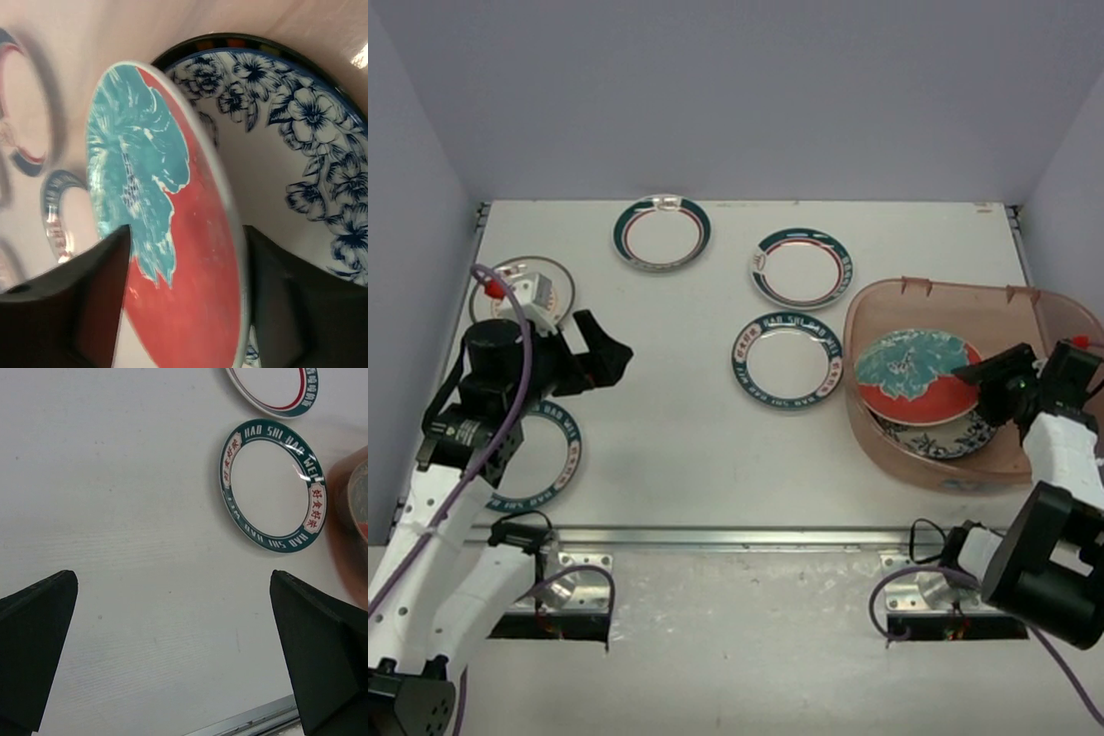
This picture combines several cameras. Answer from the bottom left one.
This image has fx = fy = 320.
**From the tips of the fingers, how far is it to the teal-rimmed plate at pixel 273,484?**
roughly 0.368 meters

